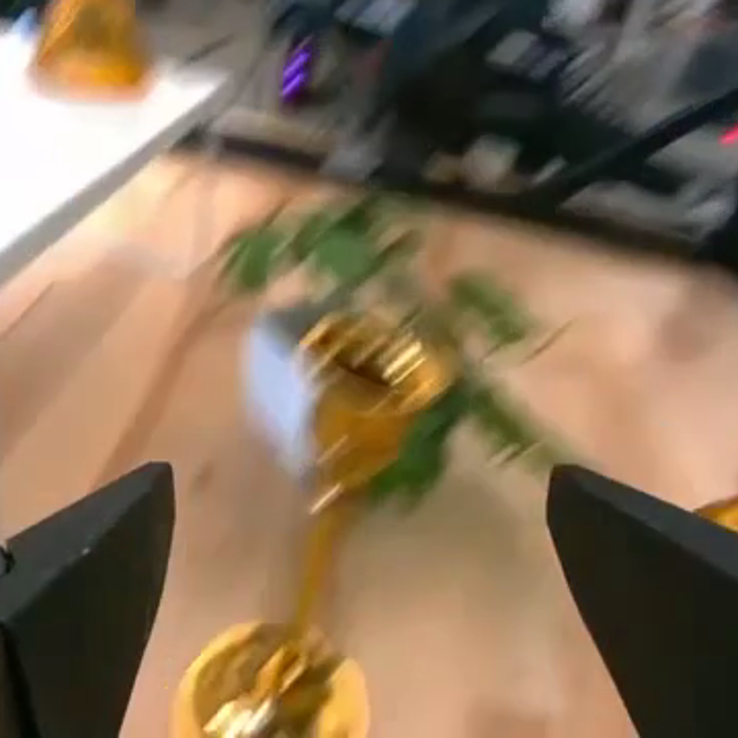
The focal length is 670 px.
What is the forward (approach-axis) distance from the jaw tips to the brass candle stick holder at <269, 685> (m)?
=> Approximately 0.080 metres.
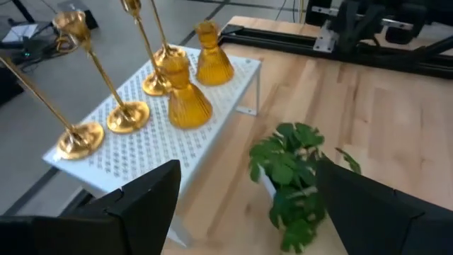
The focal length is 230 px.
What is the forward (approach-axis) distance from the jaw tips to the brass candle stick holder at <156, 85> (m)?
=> Approximately 0.301 metres.
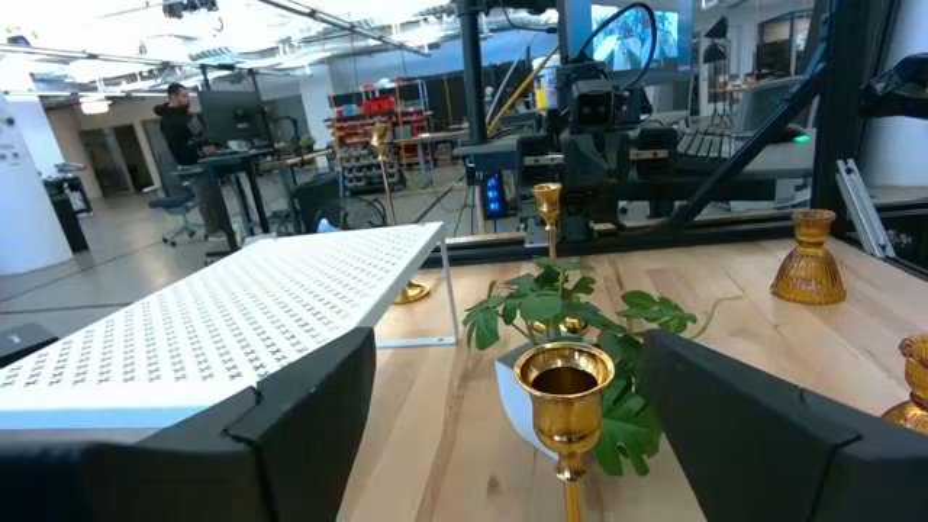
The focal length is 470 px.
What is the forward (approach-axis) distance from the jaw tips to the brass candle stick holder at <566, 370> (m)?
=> Approximately 0.045 metres.
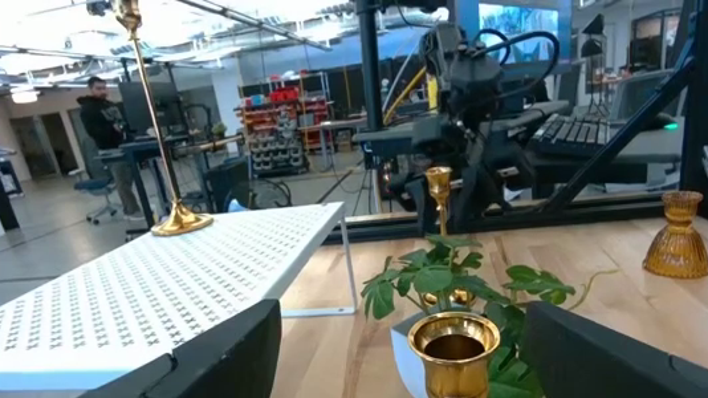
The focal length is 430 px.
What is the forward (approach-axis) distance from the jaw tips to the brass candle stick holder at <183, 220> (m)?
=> Approximately 0.341 metres.
